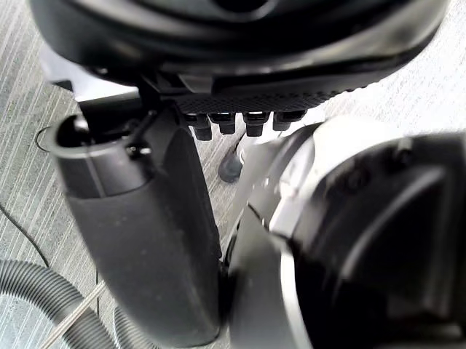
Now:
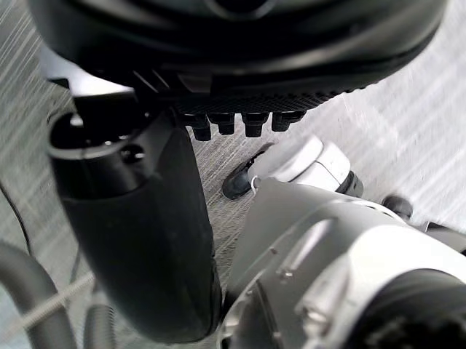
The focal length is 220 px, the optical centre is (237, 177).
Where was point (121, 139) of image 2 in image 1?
on the gripper
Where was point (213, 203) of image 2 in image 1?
[213, 190]
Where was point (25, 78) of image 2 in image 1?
[4, 104]
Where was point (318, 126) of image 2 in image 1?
hidden
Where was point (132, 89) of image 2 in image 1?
on the gripper
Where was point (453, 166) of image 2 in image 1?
[440, 109]
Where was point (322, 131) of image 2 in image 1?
hidden
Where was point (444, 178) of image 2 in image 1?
[433, 122]
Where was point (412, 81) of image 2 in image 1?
hidden
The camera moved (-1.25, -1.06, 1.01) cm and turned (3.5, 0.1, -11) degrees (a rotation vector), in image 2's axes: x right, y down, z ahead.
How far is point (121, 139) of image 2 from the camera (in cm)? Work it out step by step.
In image 1: it moves with the camera, so can't triangulate
Depth ≈ 4.7 cm
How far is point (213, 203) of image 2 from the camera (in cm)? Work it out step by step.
In image 1: (213, 190)
Lens distortion: small
With the camera's turn undone = (213, 190) rotated by (-3.5, -0.1, 11) degrees = (209, 199)
Shift in x = 209 - 213 = -4 px, too small to triangulate
Depth ≈ 59.6 cm
